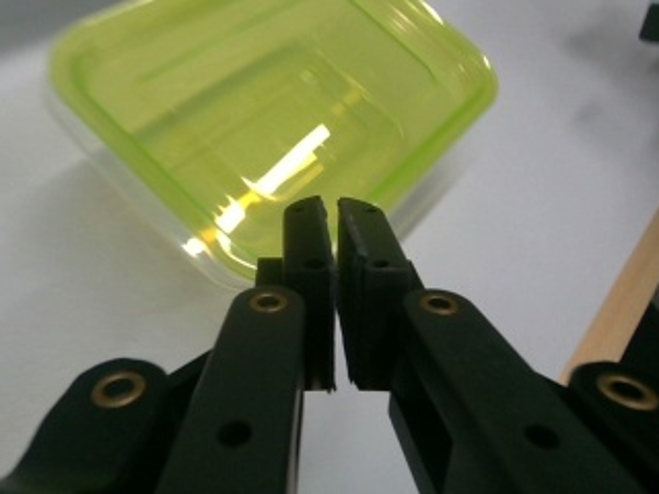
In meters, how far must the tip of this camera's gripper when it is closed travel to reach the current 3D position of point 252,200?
0.087

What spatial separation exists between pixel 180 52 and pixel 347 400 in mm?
171

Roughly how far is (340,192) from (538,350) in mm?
115

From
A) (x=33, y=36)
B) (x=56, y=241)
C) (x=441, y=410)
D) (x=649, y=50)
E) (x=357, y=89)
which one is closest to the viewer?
(x=441, y=410)

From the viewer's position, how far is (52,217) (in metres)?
0.156

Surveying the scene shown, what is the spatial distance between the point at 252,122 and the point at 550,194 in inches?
6.58

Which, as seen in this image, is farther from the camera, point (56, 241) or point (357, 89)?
point (357, 89)

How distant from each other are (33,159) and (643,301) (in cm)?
32.1

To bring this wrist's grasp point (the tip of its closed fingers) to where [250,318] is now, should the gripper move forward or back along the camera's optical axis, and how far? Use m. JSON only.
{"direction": "back", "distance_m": 0.036}

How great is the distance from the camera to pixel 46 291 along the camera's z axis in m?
0.145

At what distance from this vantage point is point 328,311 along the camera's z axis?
3.40 inches

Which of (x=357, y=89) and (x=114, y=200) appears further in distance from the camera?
(x=357, y=89)

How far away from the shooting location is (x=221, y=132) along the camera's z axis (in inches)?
7.74

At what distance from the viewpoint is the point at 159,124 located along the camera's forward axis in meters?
0.187

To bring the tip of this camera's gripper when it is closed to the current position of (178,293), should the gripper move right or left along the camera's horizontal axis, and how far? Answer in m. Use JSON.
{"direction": "left", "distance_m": 0.053}

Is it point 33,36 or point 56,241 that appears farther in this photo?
point 33,36

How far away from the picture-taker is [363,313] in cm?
8.5

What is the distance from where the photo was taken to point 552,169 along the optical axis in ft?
0.864

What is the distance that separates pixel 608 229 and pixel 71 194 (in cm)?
27.2

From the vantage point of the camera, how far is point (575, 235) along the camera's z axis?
24.8cm

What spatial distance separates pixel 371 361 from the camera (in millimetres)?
88

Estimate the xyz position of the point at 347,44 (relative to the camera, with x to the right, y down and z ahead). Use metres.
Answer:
(0.009, -0.112, 0.248)

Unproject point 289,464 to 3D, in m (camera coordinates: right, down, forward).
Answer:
(-0.004, 0.024, 0.048)

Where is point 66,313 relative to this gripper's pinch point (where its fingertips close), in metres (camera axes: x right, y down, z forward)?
(-0.086, 0.027, 0.037)

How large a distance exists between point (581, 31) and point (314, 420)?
0.341m

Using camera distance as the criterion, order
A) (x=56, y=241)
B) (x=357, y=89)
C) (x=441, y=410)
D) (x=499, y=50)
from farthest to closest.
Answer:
(x=499, y=50) → (x=357, y=89) → (x=56, y=241) → (x=441, y=410)

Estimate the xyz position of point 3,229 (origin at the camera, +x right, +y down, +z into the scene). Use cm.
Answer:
(-11.5, -0.6, 14.9)
